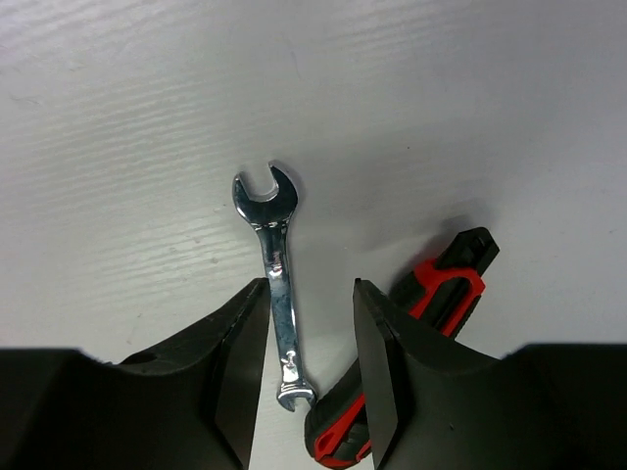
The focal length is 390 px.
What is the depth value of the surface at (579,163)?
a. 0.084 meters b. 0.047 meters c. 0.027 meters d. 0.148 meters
d
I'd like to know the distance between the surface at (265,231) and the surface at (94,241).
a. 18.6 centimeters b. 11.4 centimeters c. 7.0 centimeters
c
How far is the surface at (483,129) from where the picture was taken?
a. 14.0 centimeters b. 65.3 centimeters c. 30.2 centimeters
a
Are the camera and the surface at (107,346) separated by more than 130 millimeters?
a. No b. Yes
b
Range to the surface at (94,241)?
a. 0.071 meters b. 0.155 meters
b
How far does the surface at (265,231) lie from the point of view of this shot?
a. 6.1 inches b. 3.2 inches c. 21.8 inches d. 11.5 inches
a
